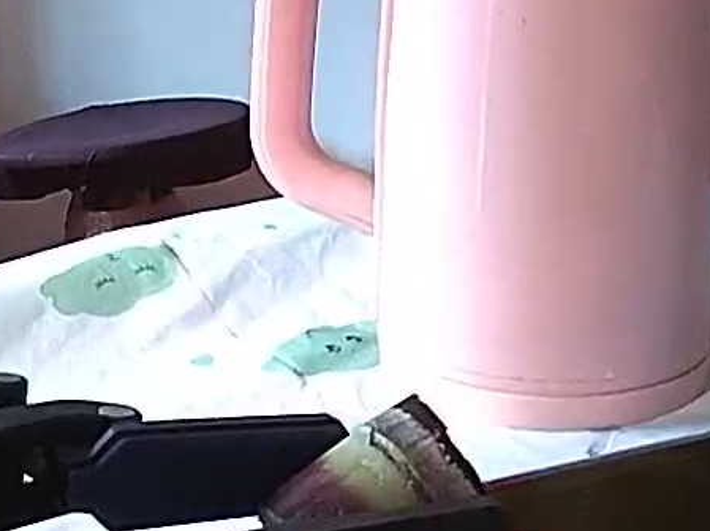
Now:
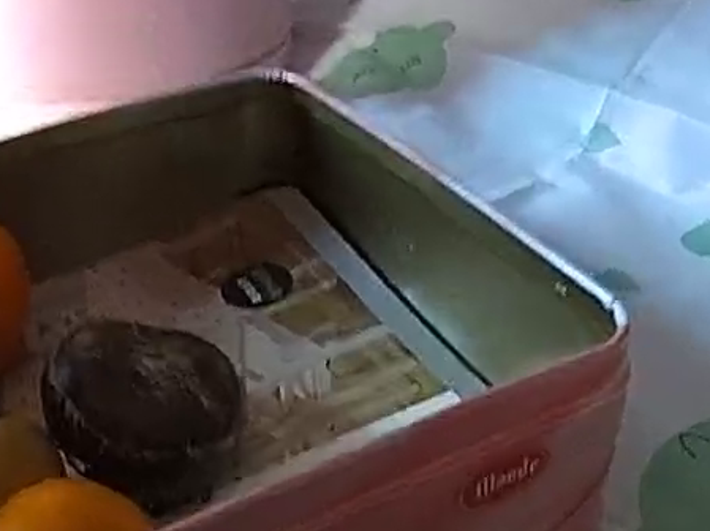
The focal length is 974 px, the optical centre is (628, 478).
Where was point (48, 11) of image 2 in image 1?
[498, 297]
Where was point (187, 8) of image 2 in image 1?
[639, 310]
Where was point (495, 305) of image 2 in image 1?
out of view
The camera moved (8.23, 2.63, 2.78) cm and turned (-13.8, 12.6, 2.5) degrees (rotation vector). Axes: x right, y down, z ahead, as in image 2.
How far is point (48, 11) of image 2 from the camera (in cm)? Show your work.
Same point in image 1: (498, 297)
Lens distortion: too large to triangulate
Estimated depth ~ 26.5 cm
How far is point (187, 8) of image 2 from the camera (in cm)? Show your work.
Same point in image 1: (639, 310)
Lens distortion: too large to triangulate
Estimated depth ~ 28.8 cm
